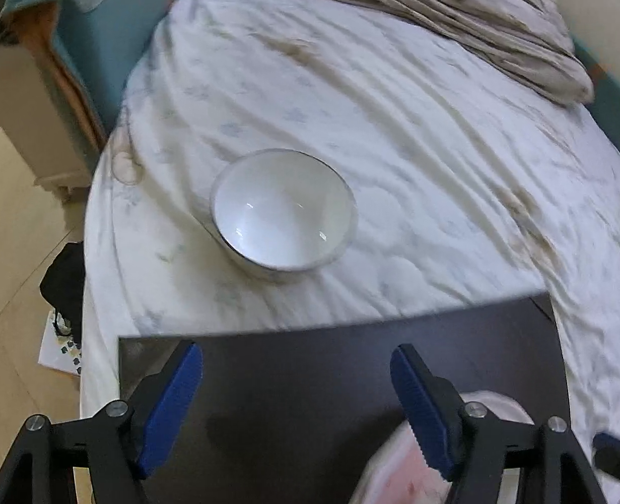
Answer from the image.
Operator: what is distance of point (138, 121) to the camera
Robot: Around 28.6 cm
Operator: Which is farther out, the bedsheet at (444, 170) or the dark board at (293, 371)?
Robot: The bedsheet
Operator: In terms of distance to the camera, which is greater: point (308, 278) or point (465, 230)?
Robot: Point (465, 230)
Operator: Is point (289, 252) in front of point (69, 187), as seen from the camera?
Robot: Yes
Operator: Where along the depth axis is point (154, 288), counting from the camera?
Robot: Around 23.3 cm
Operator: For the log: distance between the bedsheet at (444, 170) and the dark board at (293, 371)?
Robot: Around 30.1 cm
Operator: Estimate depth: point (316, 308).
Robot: Around 25.8 cm
